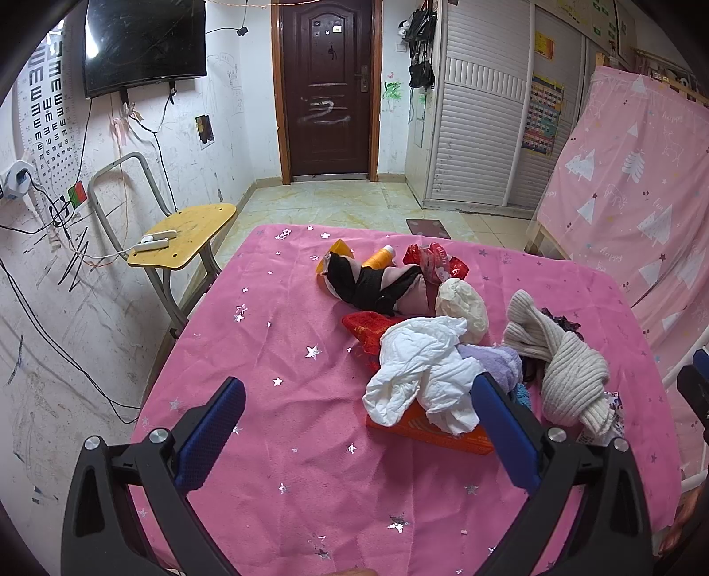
How much distance separates the camera from the spot at pixel <356, 175> in m? Number only.
2.389
How much distance separates the camera from the spot at pixel <524, 140> in m? Number only.
1.557
How much distance separates the camera from the spot at pixel <361, 442> in m? Number only.
0.164
